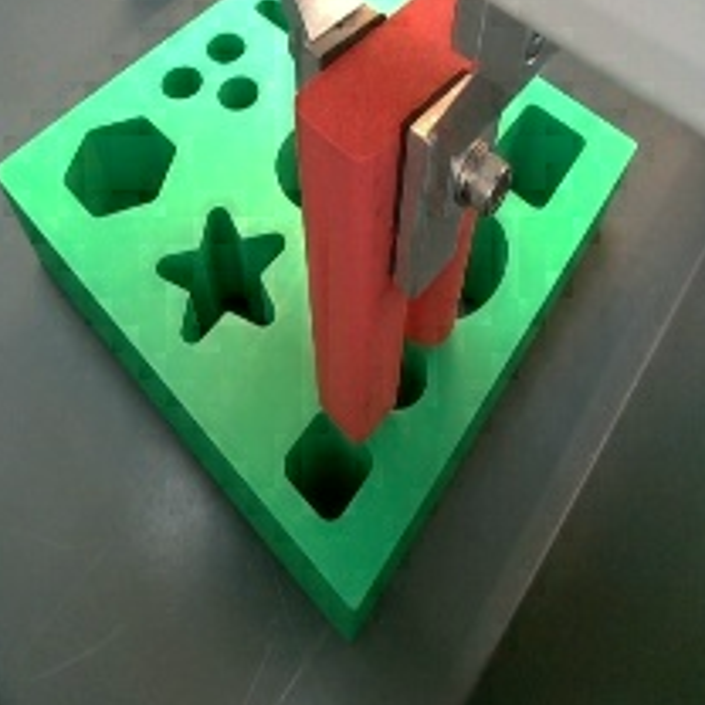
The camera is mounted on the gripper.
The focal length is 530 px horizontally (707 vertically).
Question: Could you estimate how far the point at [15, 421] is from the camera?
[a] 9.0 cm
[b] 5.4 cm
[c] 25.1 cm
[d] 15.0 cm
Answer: c

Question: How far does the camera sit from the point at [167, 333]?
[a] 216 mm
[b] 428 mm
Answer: a

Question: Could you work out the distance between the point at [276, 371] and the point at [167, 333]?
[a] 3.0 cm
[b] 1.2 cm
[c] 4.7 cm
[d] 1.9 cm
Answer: c

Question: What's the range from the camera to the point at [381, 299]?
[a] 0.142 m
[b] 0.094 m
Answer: a

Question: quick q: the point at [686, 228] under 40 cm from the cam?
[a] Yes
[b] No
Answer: a

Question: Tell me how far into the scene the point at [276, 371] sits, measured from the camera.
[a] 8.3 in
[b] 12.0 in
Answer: a

